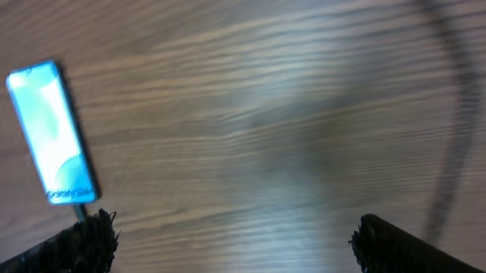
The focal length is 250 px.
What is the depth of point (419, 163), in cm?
19.4
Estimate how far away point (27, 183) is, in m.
0.311
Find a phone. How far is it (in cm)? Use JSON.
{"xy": [38, 91], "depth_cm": 26.2}
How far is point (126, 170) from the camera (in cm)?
26.6
